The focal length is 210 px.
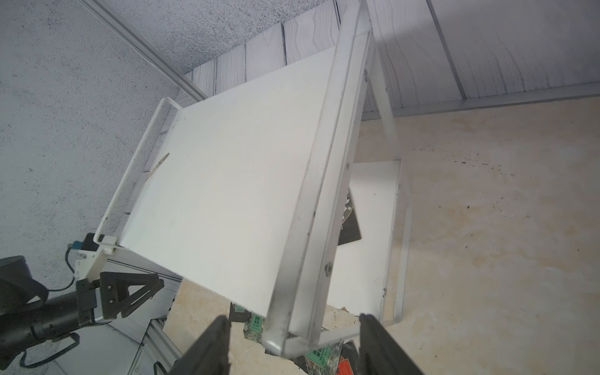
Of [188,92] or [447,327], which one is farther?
[188,92]

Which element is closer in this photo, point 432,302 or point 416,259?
point 432,302

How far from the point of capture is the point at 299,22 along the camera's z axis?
415 millimetres

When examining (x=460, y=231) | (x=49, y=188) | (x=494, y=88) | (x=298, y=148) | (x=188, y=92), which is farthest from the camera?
(x=188, y=92)

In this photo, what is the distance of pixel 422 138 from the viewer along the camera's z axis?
1.442 ft

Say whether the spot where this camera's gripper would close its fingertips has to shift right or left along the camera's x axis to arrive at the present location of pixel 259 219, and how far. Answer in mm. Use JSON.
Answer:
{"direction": "left", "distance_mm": 27}

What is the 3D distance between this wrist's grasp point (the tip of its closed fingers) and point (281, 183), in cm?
8.2

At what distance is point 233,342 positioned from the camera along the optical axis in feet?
1.713

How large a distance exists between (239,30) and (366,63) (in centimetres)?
45.6

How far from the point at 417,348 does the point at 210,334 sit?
0.379 metres

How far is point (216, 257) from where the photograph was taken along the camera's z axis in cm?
15.9

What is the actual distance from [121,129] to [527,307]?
35.83 inches

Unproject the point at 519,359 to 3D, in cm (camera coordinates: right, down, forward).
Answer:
(29.2, 19.4, 27.3)

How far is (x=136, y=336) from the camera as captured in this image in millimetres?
670

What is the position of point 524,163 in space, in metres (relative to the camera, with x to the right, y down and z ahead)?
(0.367, -0.054, 0.337)

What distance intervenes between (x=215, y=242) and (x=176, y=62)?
68.9 centimetres

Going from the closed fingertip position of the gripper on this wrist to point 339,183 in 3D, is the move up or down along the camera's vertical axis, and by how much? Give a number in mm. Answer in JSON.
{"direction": "up", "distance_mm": 59}

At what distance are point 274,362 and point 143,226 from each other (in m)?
0.383

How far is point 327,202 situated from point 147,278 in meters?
0.397

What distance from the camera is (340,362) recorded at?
37.5cm

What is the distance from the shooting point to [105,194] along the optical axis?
1.879 ft

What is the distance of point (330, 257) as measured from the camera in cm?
11.5

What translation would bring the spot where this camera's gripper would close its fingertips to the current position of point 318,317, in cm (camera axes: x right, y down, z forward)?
(1.1, 0.6, 1.3)

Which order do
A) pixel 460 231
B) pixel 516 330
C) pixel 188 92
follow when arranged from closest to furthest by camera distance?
pixel 516 330 → pixel 460 231 → pixel 188 92

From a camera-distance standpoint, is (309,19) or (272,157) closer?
(272,157)

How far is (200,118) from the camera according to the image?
0.266 metres

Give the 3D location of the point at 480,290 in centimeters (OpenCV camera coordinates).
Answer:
(27.7, 12.7, 31.5)
